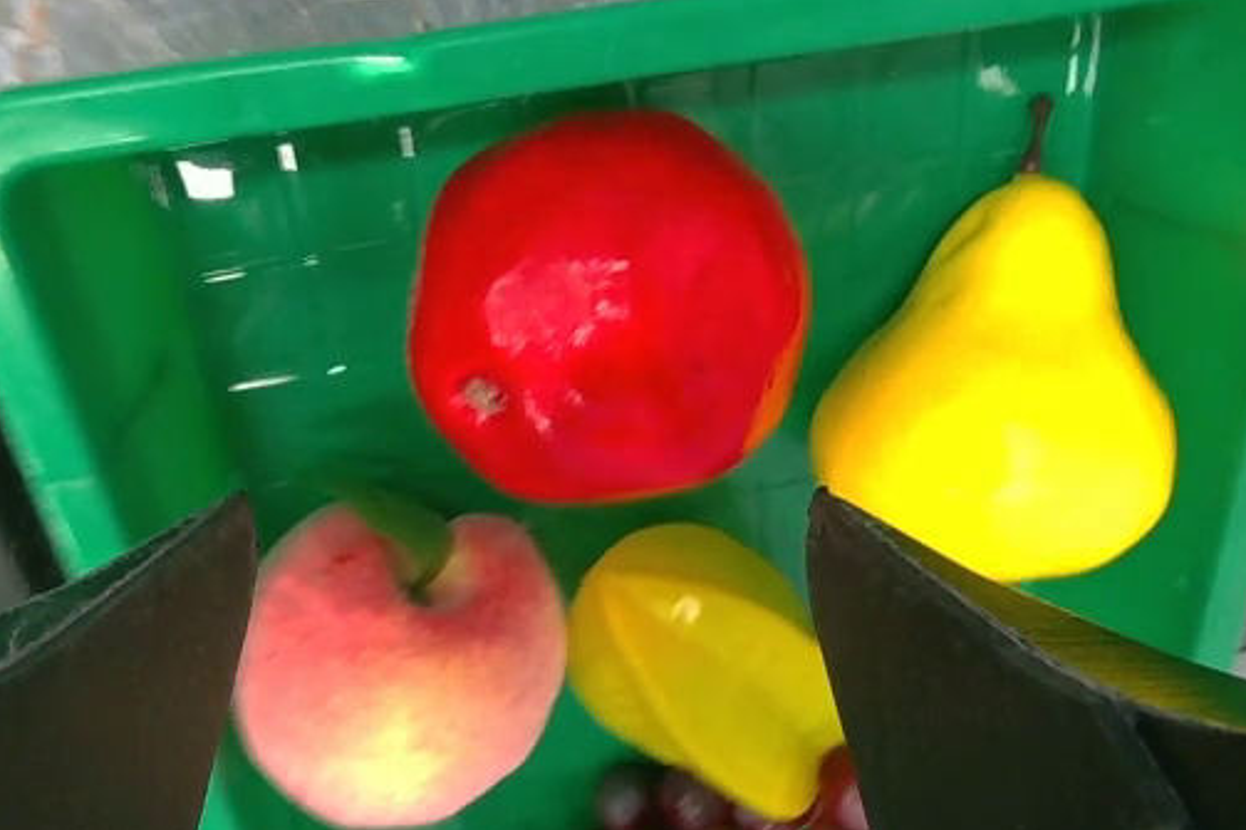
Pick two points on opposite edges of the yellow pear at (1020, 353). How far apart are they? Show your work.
True size ≈ 6.2 cm
Endpoints: (920, 281), (1172, 461)
Apparent size = sqrt((1172 - 920)^2 + (461 - 281)^2) = 310 px
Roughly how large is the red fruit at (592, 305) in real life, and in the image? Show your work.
True size ≈ 6.9 cm
Endpoints: (414, 305), (808, 305)
Apparent size = 808 - 414 = 394 px
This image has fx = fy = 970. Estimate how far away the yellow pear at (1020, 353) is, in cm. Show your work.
Depth = focal length * true size / apparent size = 970 * 6.2 / 310 = 19.4 cm
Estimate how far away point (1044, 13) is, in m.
0.163
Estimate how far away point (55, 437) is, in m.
0.162
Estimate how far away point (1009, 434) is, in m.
0.190
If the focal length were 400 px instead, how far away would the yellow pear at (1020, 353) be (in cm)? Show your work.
Depth = focal length * true size / apparent size = 400 * 6.2 / 310 = 8.0 cm
